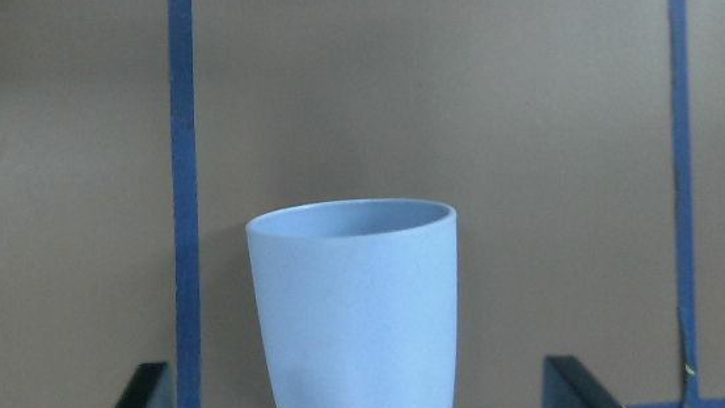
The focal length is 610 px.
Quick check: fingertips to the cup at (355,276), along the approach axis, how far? Approx. 4.4 centimetres.
